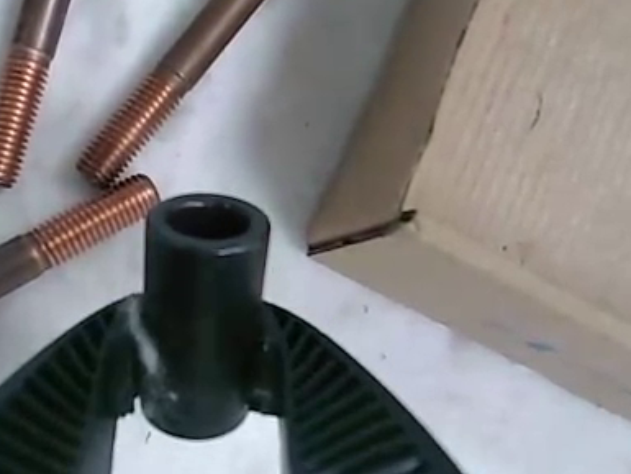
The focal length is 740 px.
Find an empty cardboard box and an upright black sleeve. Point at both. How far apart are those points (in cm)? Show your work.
Empty cardboard box: at (585, 130), depth ~ 21.4 cm
Upright black sleeve: at (205, 261), depth ~ 11.6 cm
Difference in the image plane ~ 11.0 cm
Depth difference = 21.4 - 11.6 = 9.8 cm
Total distance = sqrt(difference in the image plane**2 + depth difference**2) = sqrt(11.0**2 + 9.8**2) = 14.7 cm
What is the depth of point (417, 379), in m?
0.20
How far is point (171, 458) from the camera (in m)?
0.18
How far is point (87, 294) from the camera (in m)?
0.18
